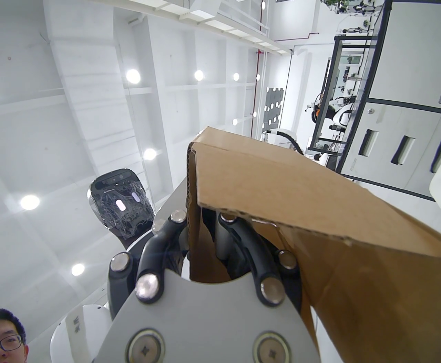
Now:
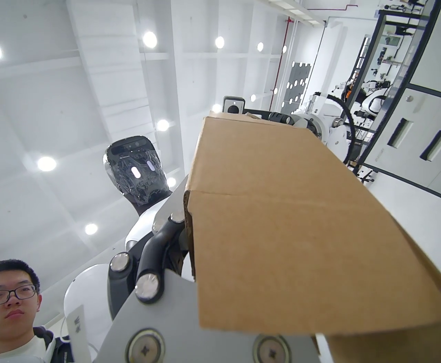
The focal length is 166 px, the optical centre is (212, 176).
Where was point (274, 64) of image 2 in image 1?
[250, 90]
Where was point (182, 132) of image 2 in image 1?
[169, 159]
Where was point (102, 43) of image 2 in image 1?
[87, 81]
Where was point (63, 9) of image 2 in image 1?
[47, 51]
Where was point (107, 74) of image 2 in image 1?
[92, 110]
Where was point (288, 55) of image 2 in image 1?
[262, 82]
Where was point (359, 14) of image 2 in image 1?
[321, 41]
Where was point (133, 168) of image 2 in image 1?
[117, 201]
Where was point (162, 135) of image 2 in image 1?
[149, 163]
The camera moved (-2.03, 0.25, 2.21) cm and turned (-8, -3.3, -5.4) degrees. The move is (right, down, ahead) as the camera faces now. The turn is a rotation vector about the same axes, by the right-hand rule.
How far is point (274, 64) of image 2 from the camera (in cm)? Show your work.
In image 1: (250, 90)
Lens distortion: too large to triangulate
Depth by eye ≈ 568.5 cm
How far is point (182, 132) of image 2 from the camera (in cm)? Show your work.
In image 1: (169, 159)
Lens distortion: small
Without the rotation = (169, 159) rotated by (8, 3.3, 5.4) degrees = (181, 132)
Shift in x = 181 - 182 = -1 px, too small to triangulate
Depth by eye ≈ 428.6 cm
